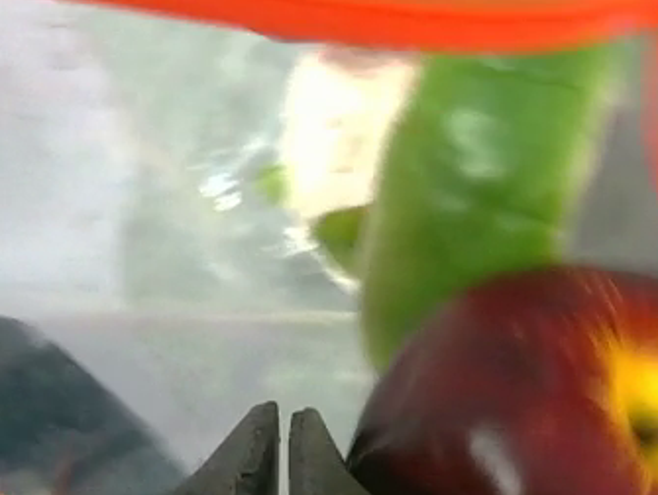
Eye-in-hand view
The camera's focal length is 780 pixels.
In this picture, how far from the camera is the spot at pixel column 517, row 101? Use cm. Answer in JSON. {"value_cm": 16.1}
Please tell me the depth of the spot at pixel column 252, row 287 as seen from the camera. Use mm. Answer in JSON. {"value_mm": 373}
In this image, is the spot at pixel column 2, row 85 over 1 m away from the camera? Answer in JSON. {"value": false}
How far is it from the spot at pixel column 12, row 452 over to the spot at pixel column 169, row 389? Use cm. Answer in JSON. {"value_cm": 10.9}
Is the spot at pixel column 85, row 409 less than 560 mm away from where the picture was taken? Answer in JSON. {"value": true}
